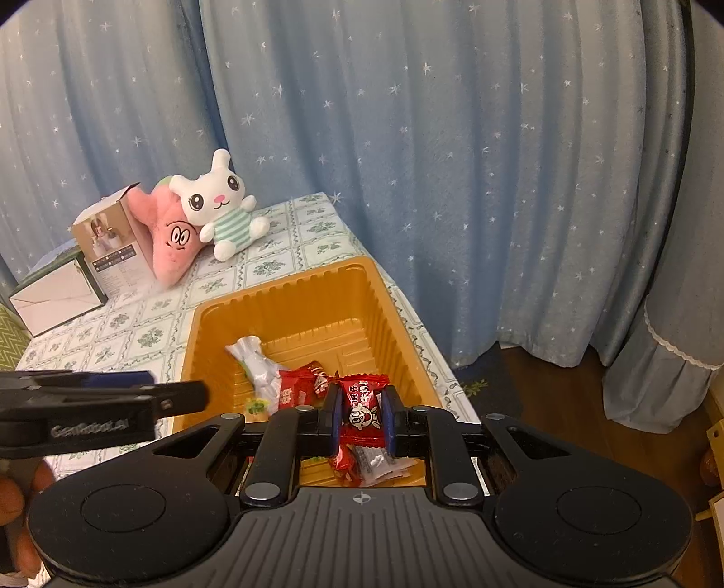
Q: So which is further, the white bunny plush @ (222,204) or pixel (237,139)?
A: Pixel (237,139).
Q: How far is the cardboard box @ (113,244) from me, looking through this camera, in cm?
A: 51.6 cm.
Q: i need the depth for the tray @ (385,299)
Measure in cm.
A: 32.0 cm.
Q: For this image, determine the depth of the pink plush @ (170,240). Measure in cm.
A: 54.6 cm.
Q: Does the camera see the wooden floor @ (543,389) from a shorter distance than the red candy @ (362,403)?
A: No.
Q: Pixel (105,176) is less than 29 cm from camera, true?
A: No.
